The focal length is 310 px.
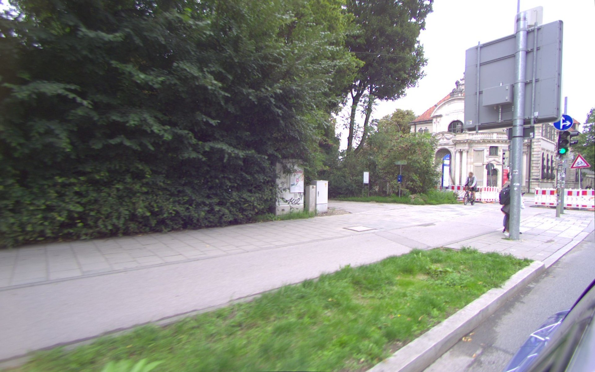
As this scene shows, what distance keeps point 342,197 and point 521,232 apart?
11.9 m

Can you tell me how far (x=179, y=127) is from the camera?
7524mm

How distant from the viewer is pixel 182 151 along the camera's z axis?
6827mm

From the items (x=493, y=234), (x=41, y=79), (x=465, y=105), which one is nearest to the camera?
(x=41, y=79)

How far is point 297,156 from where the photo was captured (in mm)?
10224

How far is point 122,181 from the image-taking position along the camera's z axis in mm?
6375

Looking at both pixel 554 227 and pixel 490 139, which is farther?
pixel 490 139

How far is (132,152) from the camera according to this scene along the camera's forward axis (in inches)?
268

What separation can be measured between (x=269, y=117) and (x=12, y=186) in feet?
19.7

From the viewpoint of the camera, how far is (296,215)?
33.2 ft

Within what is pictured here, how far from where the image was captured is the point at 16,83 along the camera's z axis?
5117mm

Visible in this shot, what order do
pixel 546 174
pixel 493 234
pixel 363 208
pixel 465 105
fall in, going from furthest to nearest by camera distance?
pixel 546 174
pixel 363 208
pixel 465 105
pixel 493 234

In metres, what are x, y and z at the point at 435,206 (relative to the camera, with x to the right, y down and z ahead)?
(6.95, 1.13, 15.01)

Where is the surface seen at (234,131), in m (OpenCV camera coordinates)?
(-1.65, -1.37, 8.64)

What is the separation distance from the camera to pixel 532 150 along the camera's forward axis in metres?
45.4

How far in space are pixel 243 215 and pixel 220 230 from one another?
4.01ft

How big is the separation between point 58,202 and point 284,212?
238 inches

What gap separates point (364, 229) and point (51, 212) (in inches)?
271

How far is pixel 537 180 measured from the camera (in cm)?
4477

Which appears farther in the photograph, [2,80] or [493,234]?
[493,234]

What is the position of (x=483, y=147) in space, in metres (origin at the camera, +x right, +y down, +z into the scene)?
(26.54, -4.74, 42.95)

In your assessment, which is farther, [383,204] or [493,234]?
[383,204]

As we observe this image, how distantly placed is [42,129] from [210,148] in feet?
10.1
